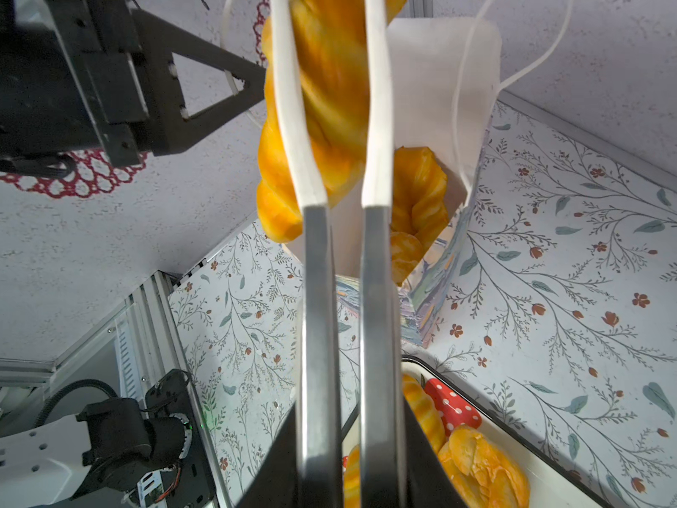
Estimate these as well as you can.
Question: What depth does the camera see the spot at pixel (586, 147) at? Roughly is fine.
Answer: 41 centimetres

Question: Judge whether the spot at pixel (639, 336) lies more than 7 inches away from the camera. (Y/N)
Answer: Y

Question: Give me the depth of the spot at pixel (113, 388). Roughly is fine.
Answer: 55 centimetres

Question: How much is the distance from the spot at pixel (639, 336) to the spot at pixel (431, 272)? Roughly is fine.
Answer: 33 centimetres

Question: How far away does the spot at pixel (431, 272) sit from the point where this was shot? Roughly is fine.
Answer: 18 centimetres

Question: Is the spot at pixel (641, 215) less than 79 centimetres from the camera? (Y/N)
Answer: Y

